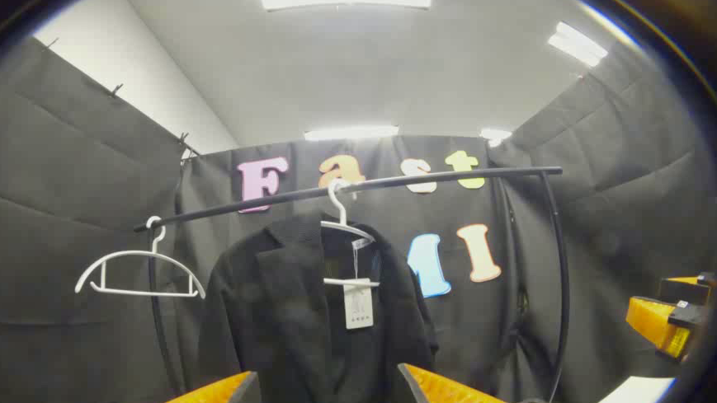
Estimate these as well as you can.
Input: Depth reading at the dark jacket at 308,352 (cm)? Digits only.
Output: 27.9
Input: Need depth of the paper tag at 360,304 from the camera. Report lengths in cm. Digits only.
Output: 44.2
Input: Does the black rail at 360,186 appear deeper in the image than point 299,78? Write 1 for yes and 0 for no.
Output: 0
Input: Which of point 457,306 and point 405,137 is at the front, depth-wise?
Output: point 457,306
